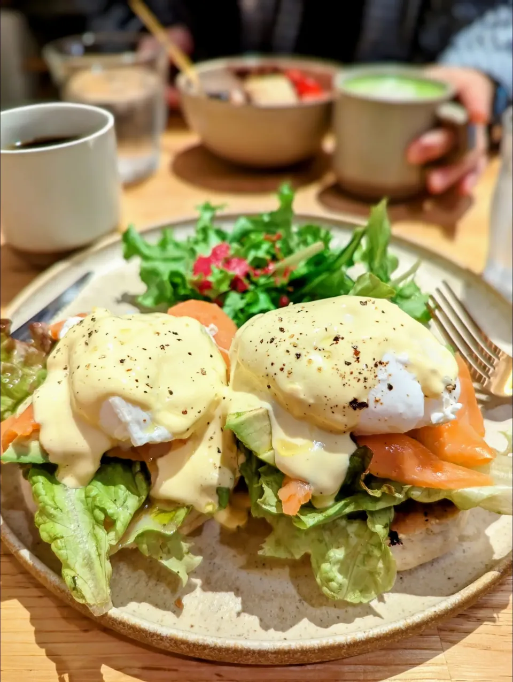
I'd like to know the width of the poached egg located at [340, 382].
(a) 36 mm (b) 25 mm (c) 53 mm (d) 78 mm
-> d
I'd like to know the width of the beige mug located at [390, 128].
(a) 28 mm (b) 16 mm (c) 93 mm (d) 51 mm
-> c
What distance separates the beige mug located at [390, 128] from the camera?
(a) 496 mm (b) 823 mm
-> a
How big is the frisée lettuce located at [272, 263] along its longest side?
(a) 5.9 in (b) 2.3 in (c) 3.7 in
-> a
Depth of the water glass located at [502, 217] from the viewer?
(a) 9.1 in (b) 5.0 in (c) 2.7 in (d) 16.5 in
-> d
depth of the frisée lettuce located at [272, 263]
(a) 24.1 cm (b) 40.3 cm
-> b
